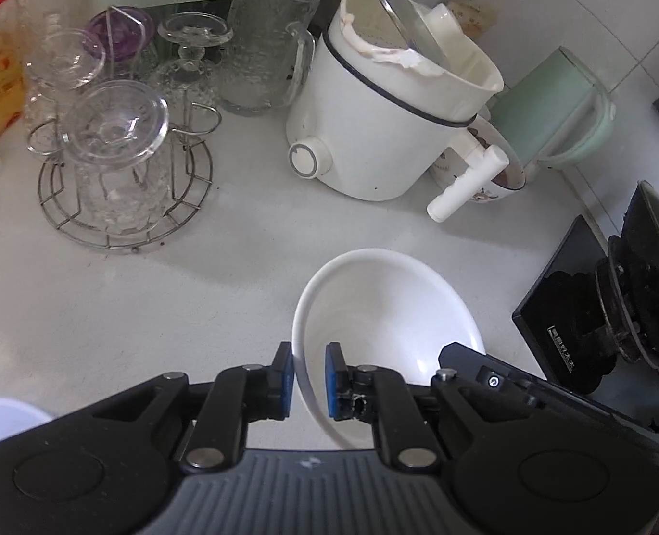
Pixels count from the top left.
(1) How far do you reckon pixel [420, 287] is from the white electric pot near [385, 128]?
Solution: 15.8 cm
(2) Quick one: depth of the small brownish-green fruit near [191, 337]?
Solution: no small brownish-green fruit in this image
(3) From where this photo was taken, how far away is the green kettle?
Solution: 45.3 cm
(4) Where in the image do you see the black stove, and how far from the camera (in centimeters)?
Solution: [601, 312], 45.8 cm
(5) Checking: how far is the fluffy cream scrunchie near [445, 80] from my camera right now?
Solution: fluffy cream scrunchie not visible
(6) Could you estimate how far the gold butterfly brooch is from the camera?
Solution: not in the image
